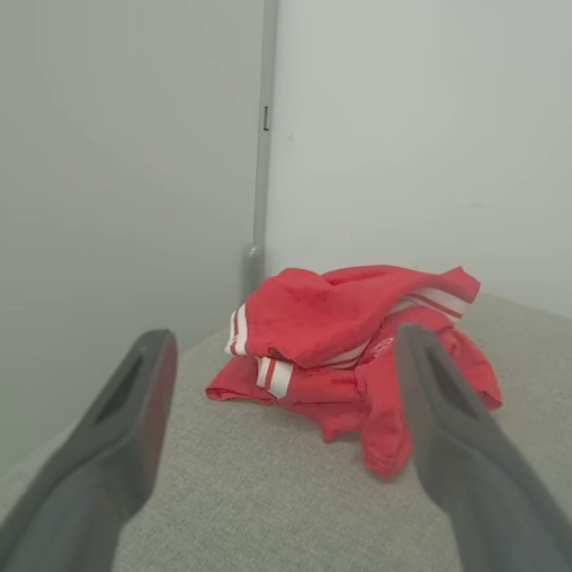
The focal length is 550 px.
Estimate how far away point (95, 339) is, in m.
0.703
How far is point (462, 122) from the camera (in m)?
0.708
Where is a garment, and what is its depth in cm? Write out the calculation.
Pixel: (316, 322)
Endpoints: (328, 440), (408, 269)
Apparent size = sqrt((408 - 328)^2 + (440 - 269)^2) = 189 px
True size: about 12.1 cm
Distance = focal length * true size / apparent size = 550 * 12.1 / 189 = 35.2 cm
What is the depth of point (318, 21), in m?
0.764
